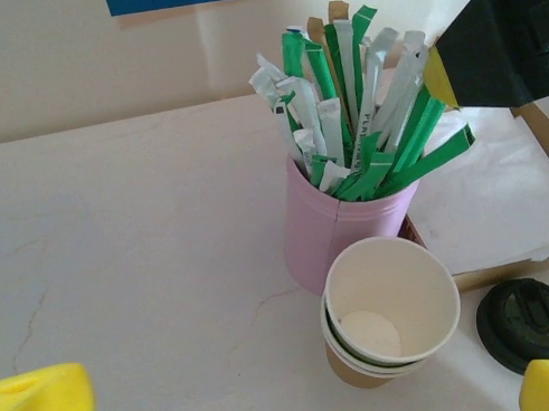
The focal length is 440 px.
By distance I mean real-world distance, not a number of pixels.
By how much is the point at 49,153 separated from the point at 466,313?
1.634ft

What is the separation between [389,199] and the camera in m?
0.30

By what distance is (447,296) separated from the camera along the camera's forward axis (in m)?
0.29

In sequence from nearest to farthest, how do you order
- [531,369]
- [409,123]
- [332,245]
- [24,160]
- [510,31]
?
[531,369] < [510,31] < [409,123] < [332,245] < [24,160]

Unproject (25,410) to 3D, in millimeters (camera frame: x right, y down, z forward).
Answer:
(-42, 35, 75)

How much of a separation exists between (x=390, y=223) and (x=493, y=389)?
184 mm

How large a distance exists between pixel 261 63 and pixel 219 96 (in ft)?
1.00

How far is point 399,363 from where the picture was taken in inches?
11.05

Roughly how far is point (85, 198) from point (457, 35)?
41.8 centimetres

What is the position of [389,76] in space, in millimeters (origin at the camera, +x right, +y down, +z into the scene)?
(164, -183, 620)

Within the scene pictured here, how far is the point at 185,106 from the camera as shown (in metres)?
0.60

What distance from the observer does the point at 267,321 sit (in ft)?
1.34

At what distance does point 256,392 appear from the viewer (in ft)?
1.22

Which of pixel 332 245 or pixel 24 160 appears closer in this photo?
pixel 332 245

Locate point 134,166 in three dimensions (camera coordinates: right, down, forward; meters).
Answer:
(-0.162, -0.045, 0.524)

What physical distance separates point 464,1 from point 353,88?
0.39 m

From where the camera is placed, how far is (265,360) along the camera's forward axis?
1.271 ft

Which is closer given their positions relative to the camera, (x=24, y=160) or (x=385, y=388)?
(x=385, y=388)

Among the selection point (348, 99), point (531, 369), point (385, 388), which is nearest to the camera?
point (531, 369)

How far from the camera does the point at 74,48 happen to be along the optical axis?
0.50 metres

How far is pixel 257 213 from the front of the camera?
48.2 cm

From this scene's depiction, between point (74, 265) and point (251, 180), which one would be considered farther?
point (251, 180)

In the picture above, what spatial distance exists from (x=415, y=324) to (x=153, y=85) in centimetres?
42.0
